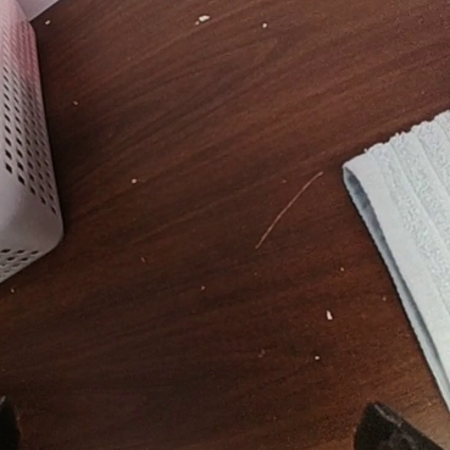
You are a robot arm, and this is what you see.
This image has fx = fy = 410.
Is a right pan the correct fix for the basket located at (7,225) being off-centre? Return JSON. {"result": "no"}
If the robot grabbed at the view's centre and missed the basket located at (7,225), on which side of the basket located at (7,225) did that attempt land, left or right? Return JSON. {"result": "right"}
